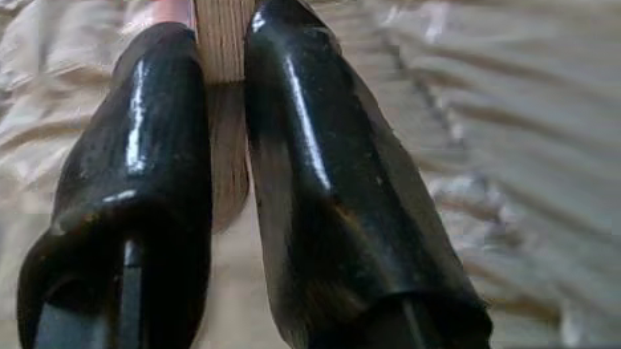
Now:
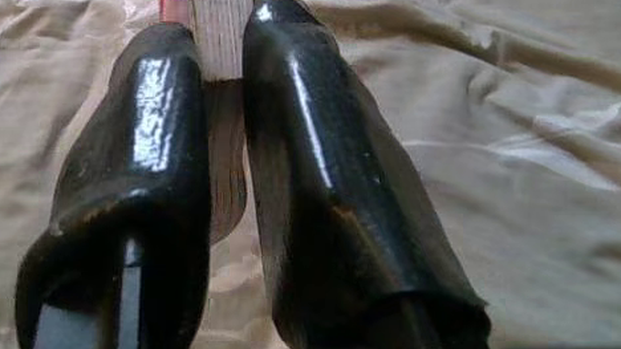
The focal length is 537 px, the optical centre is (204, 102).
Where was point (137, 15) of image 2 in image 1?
[31, 174]
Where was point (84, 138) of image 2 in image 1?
on the gripper
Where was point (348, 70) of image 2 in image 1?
on the gripper
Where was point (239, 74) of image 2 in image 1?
moved
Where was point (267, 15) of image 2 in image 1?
on the gripper
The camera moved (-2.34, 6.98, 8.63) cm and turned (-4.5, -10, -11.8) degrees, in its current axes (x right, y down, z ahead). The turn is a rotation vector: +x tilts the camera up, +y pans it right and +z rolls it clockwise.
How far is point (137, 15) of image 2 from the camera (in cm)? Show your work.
Match in image 1: (31, 174)
Lens distortion: small
Without the rotation = (31, 174) rotated by (4.5, 10, 11.8) degrees = (124, 104)
Parallax in y = 104 - 15 = 89 px
Pixels from centre = 104 - 102 = 2 px
Depth = (focal length × move down - pixels from centre × move ahead) / parallax = (537 × 6.98 - 2 × 8.63) / 89 = (3748.26 - 17.26) / 89 = 3731 / 89 = 41.9 cm
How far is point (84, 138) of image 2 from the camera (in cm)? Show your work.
Match in image 1: it moves with the camera, so can't triangulate
Depth ≈ 7.4 cm
